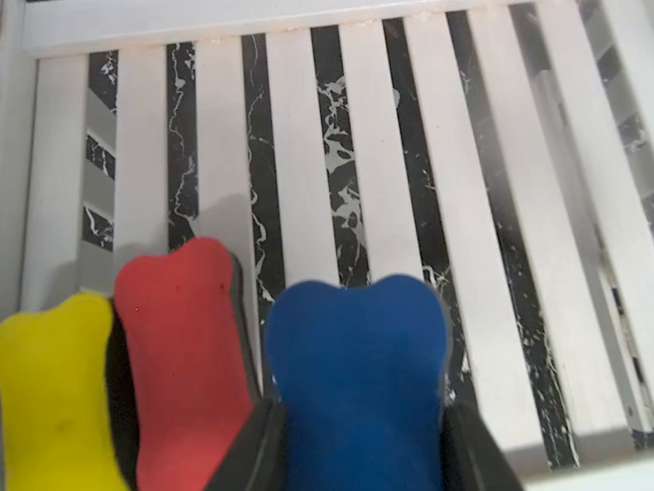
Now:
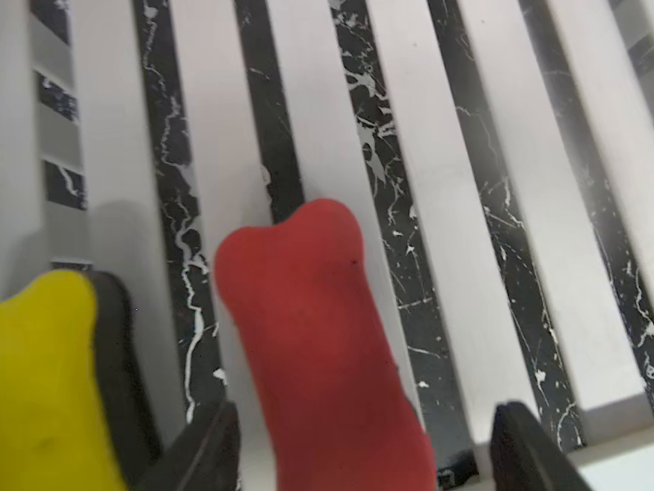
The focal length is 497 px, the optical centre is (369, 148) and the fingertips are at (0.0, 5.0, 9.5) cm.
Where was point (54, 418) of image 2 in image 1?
[71, 406]
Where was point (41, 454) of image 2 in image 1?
[58, 433]
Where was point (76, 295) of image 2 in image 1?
[98, 314]
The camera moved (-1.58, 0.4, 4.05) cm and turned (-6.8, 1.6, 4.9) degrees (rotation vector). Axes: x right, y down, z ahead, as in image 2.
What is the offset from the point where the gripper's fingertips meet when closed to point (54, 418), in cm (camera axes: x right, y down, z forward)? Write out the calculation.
Match in image 1: (71, 406)
Lens distortion: small
Corrected for the turn = (71, 406) rotated by (6.8, -1.6, -4.9) degrees = (89, 362)
Parallax in y = 362 - 418 = -56 px
Pixels from centre = 362 - 148 = 214 px
Depth = (focal length * move down - pixels from centre * move ahead) / parallax = (497 * 0.4 - 214 * 4.05) / (-56) = (198.8 - 866.7) / (-56) = -667.9 / (-56) = 11.9 cm
Right of the camera: about -7.5 cm
Down from the camera: about 6.1 cm
From the fingertips = (right, down, depth) - fingertips = (-7.5, 6.1, 11.9) - (0.0, 5.0, 9.5) = (-7.5, 1.1, 2.4) cm
Would the fingertips close on that exact spot? no
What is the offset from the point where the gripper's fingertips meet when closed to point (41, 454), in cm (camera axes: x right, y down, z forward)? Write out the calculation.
Match in image 1: (58, 433)
Lens distortion: small
Corrected for the turn = (58, 433) rotated by (6.8, -1.6, -4.9) degrees = (80, 388)
Parallax in y = 388 - 454 = -66 px
Pixels from centre = 388 - 148 = 240 px
Depth = (focal length * move down - pixels from centre * move ahead) / parallax = (497 * 0.4 - 240 * 4.05) / (-66) = (198.8 - 972) / (-66) = -773.2 / (-66) = 11.7 cm
Right of the camera: about -7.7 cm
Down from the camera: about 6.8 cm
From the fingertips = (right, down, depth) - fingertips = (-7.7, 6.8, 11.7) - (0.0, 5.0, 9.5) = (-7.7, 1.8, 2.2) cm
Would the fingertips close on that exact spot? no
